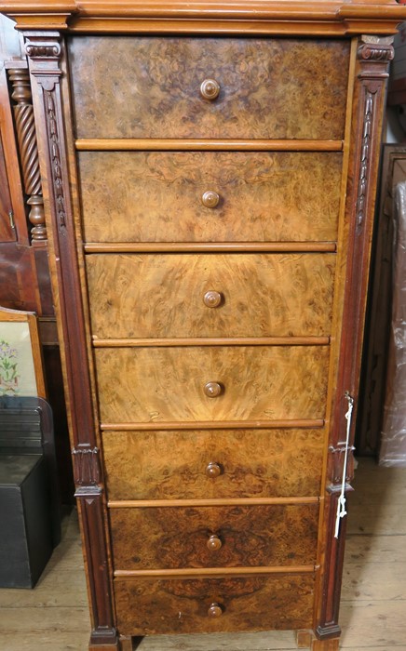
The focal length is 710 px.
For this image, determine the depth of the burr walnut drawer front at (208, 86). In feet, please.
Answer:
4.2
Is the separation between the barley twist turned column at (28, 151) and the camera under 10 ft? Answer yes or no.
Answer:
yes
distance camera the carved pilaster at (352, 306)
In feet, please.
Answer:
4.6
